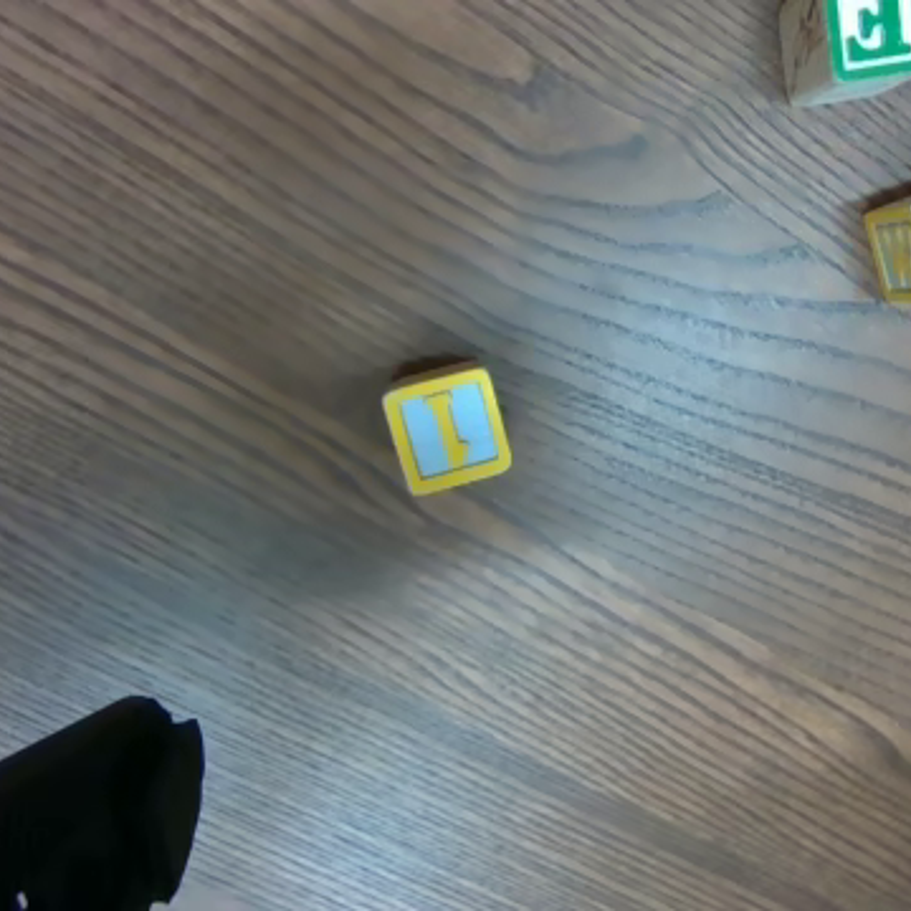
Depth estimate for the yellow-faced cube seen at <441, 408>, please. Use metres. Approximately 0.224 m
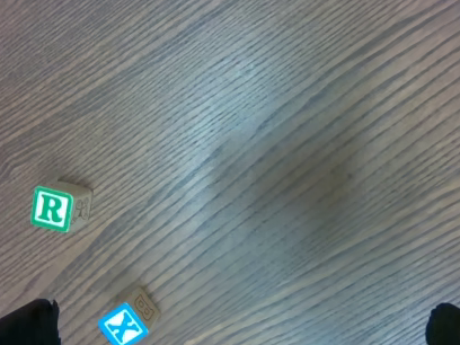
Depth estimate for the green-faced cube seen at <61, 198>, please. Use metres. Approximately 0.267 m
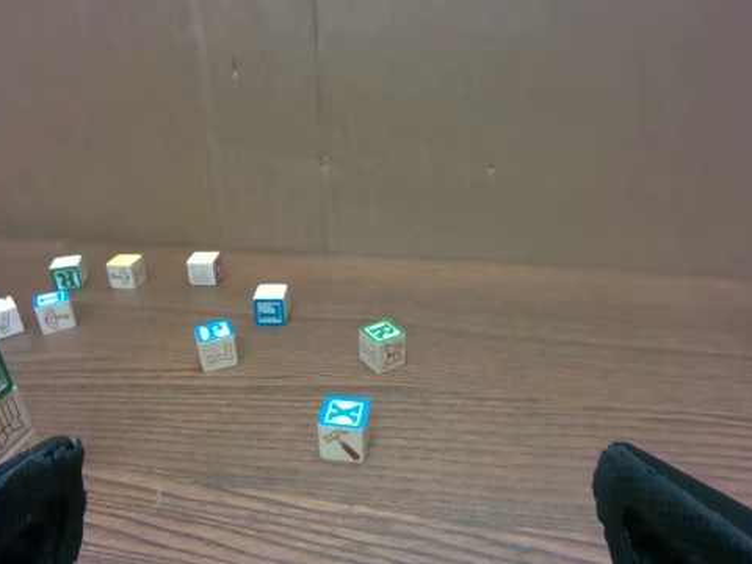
Depth estimate for the green-faced cube seen at <379, 336>, please. Use metres. Approximately 0.418 m
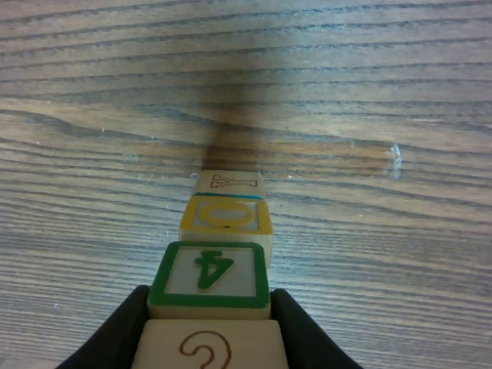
Depth estimate for the yellow-rimmed cube seen at <222, 219>, please. Use metres. Approximately 0.116 m
